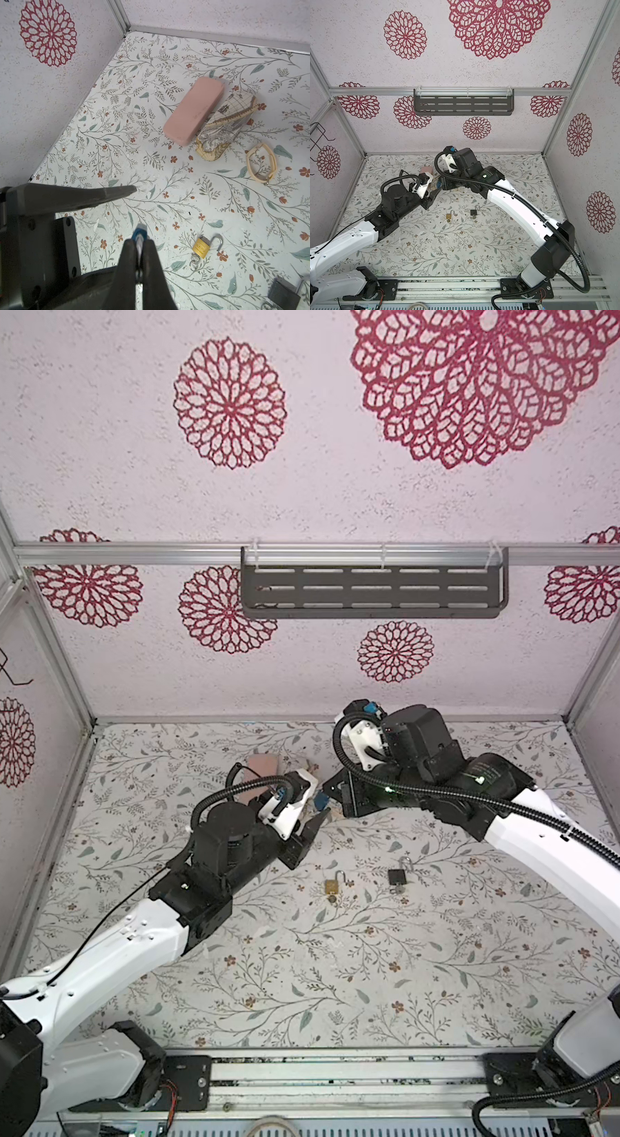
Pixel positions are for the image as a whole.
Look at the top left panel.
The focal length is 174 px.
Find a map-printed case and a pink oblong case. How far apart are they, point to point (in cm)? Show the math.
Map-printed case: pixel (226, 126), depth ~ 35.0 cm
Pink oblong case: pixel (192, 110), depth ~ 39.8 cm
Difference across the image ~ 6.7 cm
Depth difference = 39.8 - 35.0 = 4.8 cm
Straight-line distance = sqrt(difference across the image**2 + depth difference**2) = sqrt(6.7**2 + 4.8**2) = 8.2 cm
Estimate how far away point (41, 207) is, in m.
0.12
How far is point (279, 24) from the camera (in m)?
0.40
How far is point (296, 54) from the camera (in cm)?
37.8
